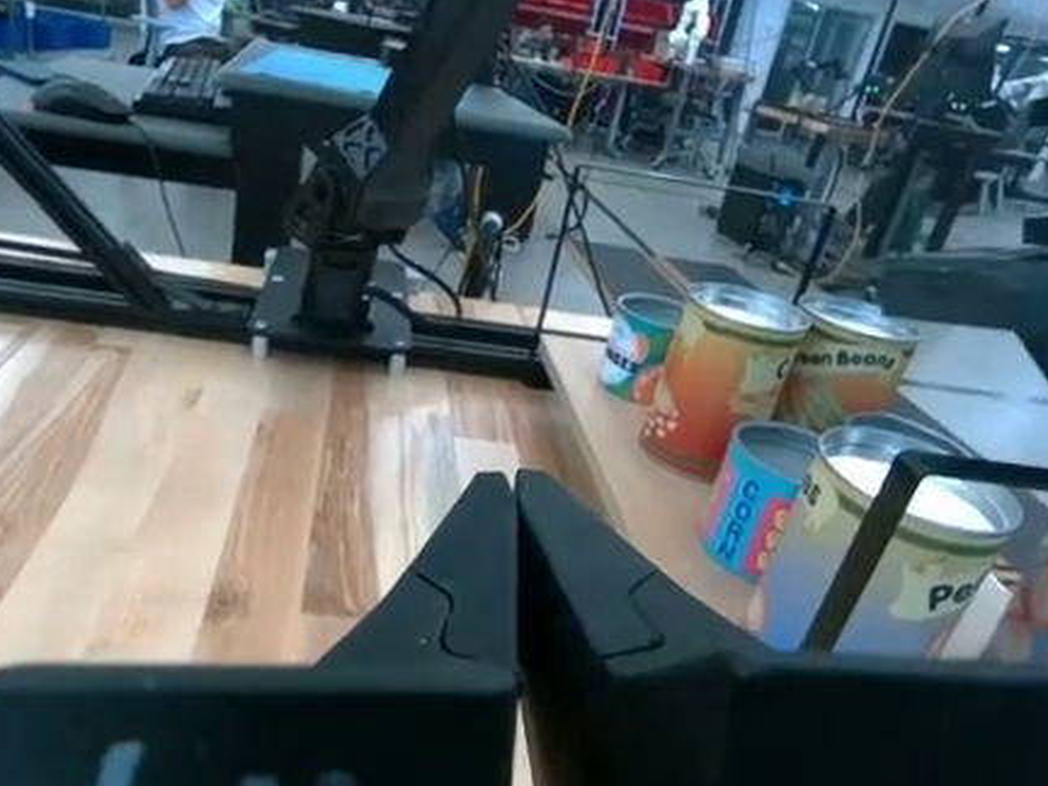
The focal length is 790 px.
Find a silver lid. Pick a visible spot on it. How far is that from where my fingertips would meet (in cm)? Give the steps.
Where the fingertips would meet: at (500, 512), depth ~ 10.9 cm
Silver lid: at (745, 306), depth ~ 43.9 cm
Ahead = object depth - fingertip depth = 43.9 - 10.9 = 33.0 cm
Right of the fingertips ~ 17.0 cm
Down from the fingertips ~ -5.8 cm
Total distance = sqrt(ahead**2 + right**2 + down**2) = sqrt(33.0**2 + 17.0**2 + (-5.8)**2) = 37.6 cm
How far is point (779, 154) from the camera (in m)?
4.05
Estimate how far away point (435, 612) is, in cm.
6.6
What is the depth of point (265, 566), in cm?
39.9
